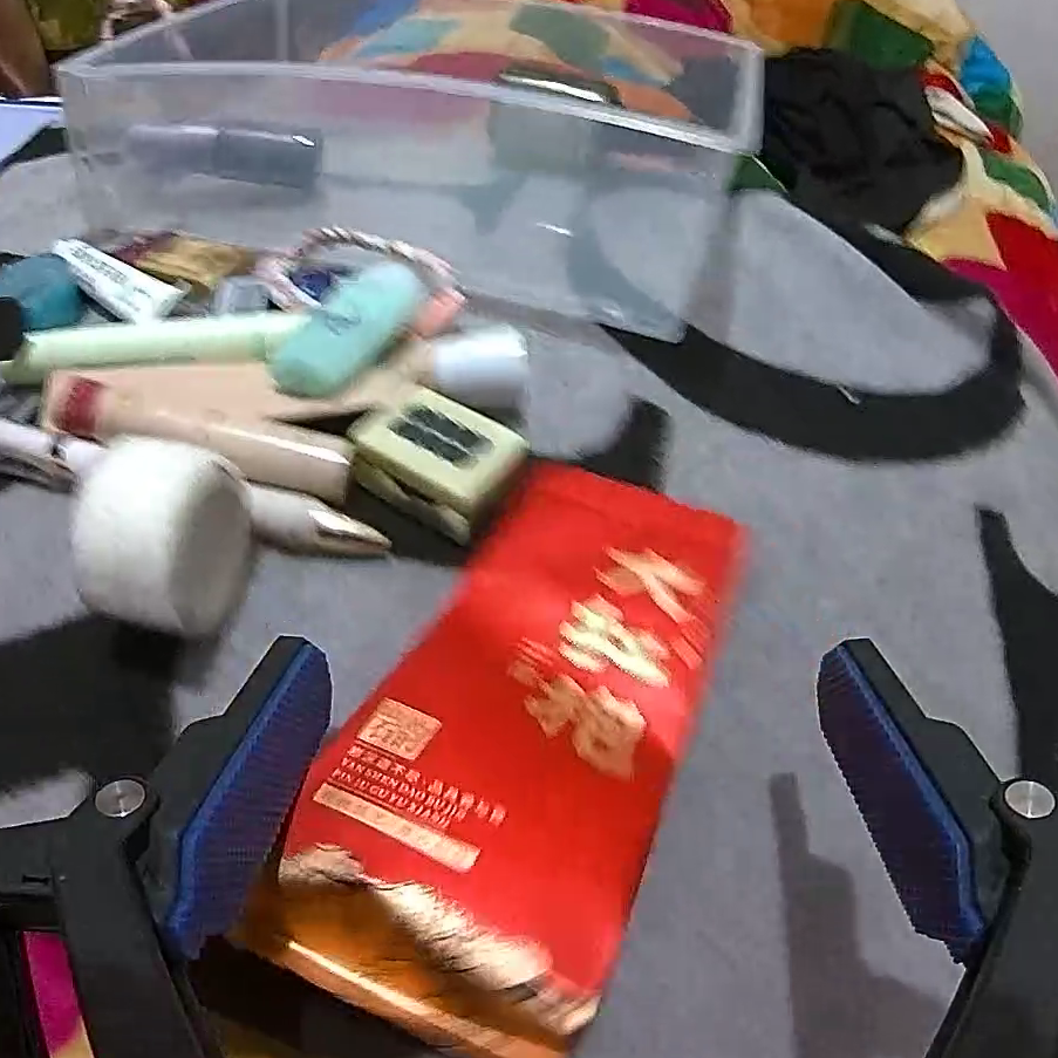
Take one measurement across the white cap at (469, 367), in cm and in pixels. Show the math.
Actual size ~ 2.7 cm
Endpoints: (425, 367), (529, 367)
Size in pixels = 529 - 425 = 104 px
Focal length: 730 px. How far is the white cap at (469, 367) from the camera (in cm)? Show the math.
Depth = focal length * actual size / size in pixels = 730 * 2.7 / 104 = 19.0 cm
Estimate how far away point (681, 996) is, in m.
0.104
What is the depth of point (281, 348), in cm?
17.8
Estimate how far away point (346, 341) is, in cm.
18.1
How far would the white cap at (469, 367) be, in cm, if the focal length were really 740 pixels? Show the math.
Depth = focal length * actual size / size in pixels = 740 * 2.7 / 104 = 19.2 cm
